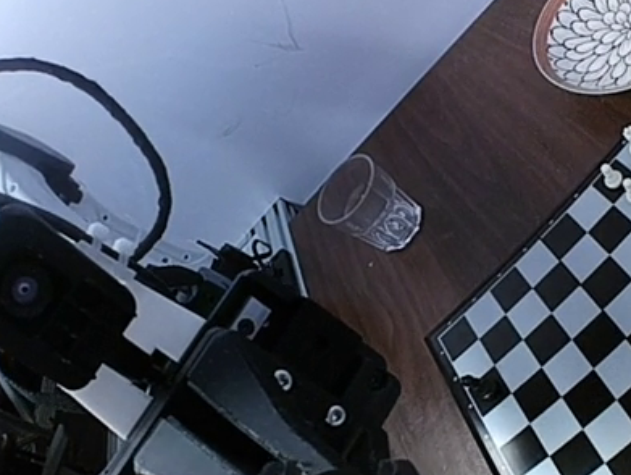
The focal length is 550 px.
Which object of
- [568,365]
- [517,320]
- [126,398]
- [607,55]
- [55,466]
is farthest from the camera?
[55,466]

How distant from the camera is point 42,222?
0.135 metres

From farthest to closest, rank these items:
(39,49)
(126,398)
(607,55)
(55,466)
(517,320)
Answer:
(55,466) > (39,49) > (607,55) > (517,320) > (126,398)

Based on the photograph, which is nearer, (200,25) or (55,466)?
(200,25)

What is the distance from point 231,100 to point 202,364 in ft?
2.156

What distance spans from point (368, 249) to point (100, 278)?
20.41 inches

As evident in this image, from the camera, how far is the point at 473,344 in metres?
0.450

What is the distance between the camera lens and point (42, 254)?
0.135m

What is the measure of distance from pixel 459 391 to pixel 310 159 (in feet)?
1.613

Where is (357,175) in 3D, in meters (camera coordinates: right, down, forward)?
(0.046, -0.067, 0.593)

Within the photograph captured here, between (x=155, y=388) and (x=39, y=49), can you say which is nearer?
(x=155, y=388)

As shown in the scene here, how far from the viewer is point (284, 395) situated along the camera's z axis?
0.134 meters

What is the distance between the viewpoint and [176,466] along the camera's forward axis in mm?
137

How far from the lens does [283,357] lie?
7.55 inches

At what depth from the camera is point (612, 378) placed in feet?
1.108

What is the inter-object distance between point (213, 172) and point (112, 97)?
19.4cm

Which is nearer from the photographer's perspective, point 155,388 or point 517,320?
point 155,388

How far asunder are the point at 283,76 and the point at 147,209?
0.298 m

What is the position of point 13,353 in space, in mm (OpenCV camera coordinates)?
(-82, 32, 132)

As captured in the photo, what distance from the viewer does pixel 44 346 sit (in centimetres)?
13.7

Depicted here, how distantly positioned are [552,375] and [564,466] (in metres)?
0.071

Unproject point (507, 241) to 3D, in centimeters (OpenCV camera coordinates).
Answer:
(17.9, 0.5, 49.1)

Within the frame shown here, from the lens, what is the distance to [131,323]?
0.167 metres
